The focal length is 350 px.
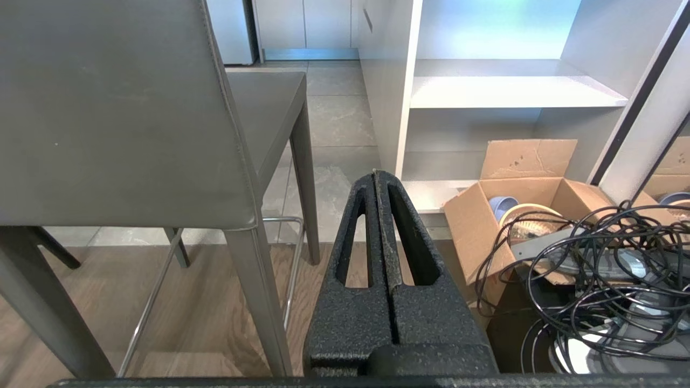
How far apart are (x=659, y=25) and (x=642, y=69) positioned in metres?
0.09

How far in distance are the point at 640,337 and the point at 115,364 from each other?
1031 mm

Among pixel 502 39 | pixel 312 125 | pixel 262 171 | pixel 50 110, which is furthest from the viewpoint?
pixel 312 125

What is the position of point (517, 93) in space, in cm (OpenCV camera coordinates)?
(43.8, -26.7, 88.3)

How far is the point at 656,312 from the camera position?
0.54 m

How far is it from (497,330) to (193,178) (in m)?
0.74

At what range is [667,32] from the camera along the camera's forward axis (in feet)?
2.46

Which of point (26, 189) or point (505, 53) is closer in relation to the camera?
point (26, 189)

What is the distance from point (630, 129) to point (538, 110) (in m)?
0.36

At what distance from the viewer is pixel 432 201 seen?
3.549 ft

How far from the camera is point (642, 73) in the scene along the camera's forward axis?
2.646 feet

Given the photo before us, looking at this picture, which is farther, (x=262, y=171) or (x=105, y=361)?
(x=105, y=361)

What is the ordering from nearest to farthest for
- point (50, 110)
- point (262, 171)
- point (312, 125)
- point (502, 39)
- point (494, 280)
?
point (50, 110) < point (262, 171) < point (494, 280) < point (502, 39) < point (312, 125)

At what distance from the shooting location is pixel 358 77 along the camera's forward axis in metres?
2.20

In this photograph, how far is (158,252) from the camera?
3.485 feet

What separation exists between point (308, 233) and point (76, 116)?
0.67 metres

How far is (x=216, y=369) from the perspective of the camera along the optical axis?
31.21 inches

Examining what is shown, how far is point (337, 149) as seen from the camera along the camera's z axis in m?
1.54

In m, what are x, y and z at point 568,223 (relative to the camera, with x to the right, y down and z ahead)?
(0.530, 0.062, 0.822)

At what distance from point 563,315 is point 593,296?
58mm

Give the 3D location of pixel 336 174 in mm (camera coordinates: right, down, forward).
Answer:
(-44, -89, 1382)

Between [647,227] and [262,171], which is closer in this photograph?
[262,171]

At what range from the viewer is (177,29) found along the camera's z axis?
26.1cm
